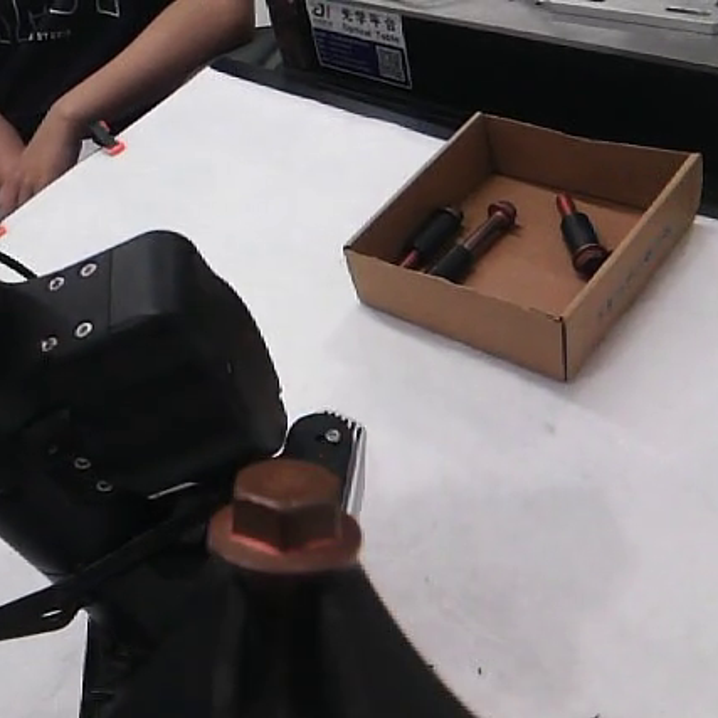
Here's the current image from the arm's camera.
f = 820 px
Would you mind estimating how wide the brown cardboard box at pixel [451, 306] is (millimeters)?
152 millimeters
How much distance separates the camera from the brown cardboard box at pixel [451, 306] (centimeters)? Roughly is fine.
46 centimeters
